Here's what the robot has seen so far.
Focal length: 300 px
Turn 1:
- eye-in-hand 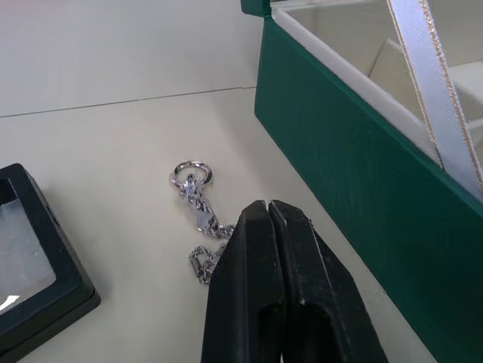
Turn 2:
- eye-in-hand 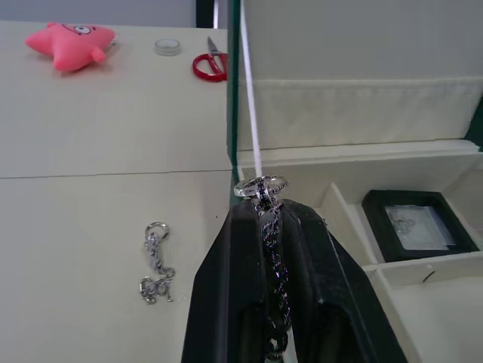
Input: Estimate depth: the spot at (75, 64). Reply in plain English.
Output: From the lens, the spot at (75, 64) is about 0.412 metres away.
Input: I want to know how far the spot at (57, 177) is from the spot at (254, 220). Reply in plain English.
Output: The straight-line distance between the spot at (57, 177) and the spot at (254, 220) is 0.277 metres.
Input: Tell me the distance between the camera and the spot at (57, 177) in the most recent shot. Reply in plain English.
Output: Relative to the camera, the spot at (57, 177) in the most recent shot sits at a depth of 0.287 metres.
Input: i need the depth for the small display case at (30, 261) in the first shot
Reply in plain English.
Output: The depth of the small display case at (30, 261) in the first shot is 0.120 metres.
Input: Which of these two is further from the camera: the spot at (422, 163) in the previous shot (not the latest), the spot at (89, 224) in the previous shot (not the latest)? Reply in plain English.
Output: Between the spot at (422, 163) in the previous shot (not the latest) and the spot at (89, 224) in the previous shot (not the latest), the one lying at greater depth is the spot at (89, 224) in the previous shot (not the latest).
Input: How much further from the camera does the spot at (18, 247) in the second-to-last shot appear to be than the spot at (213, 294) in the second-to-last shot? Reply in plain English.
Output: The depth of the spot at (18, 247) in the second-to-last shot minus the depth of the spot at (213, 294) in the second-to-last shot comes out to 0.060 metres.
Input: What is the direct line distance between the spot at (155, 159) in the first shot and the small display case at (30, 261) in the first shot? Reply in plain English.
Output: Measured in 3D, the distance from the spot at (155, 159) in the first shot to the small display case at (30, 261) in the first shot is 0.072 metres.
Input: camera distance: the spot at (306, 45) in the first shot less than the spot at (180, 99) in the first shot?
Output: Yep.
